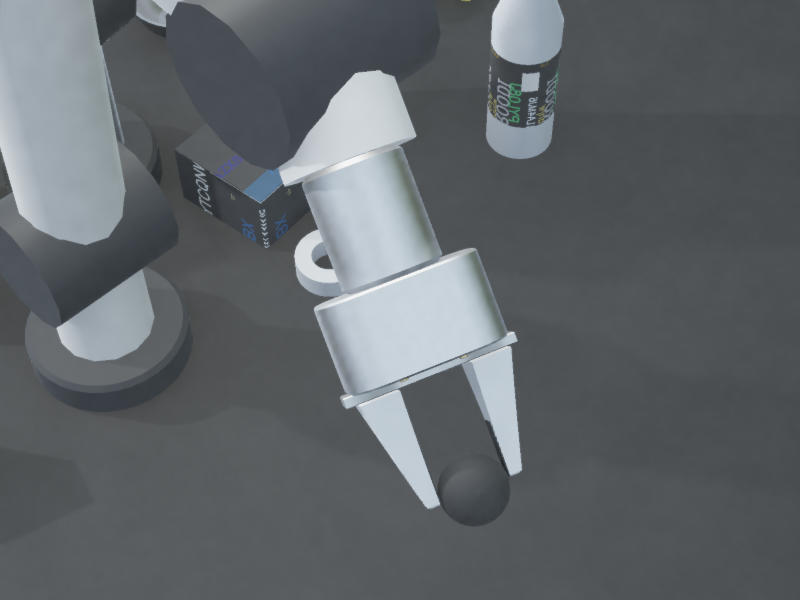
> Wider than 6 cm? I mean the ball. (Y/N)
N.
